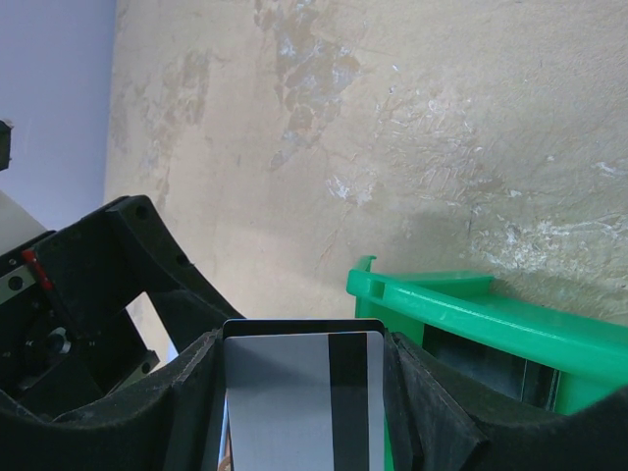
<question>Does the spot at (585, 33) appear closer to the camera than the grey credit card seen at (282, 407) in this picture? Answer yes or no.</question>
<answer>no</answer>
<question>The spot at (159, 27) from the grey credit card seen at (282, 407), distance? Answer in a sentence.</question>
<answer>Measured point to point, the spot at (159, 27) and the grey credit card seen at (282, 407) are 57.2 centimeters apart.</answer>
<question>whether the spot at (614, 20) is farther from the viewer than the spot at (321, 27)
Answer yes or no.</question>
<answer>no</answer>
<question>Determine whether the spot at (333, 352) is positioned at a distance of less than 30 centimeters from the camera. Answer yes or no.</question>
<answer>yes</answer>
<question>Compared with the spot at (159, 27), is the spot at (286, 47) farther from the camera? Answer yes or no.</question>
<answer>no</answer>
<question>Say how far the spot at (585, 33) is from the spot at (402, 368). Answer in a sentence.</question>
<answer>The real-world distance between the spot at (585, 33) and the spot at (402, 368) is approximately 16.4 centimeters.</answer>
